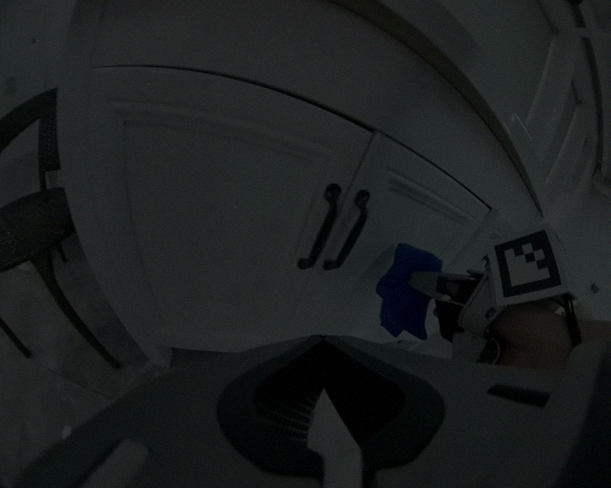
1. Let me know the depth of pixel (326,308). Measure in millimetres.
343 millimeters from the camera.
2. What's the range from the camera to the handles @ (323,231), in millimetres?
The camera is 206 millimeters from the handles @ (323,231).
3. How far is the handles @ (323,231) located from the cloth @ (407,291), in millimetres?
Straight line: 154 millimeters.
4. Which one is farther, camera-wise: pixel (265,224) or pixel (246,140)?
Pixel (265,224) is farther.
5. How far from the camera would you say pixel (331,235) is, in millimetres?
Maybe 238 millimeters.
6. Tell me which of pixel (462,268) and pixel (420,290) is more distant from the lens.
That would be pixel (462,268).
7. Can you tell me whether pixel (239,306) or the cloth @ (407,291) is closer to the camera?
The cloth @ (407,291) is closer.
